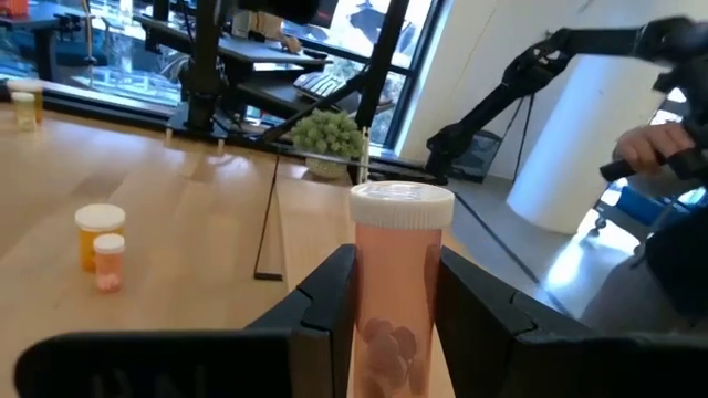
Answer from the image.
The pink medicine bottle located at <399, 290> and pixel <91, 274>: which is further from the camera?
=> pixel <91, 274>
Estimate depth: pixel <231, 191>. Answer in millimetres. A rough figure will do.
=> 654
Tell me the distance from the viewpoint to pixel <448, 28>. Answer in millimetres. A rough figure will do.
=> 2629
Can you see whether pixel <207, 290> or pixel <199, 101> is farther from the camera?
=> pixel <199, 101>
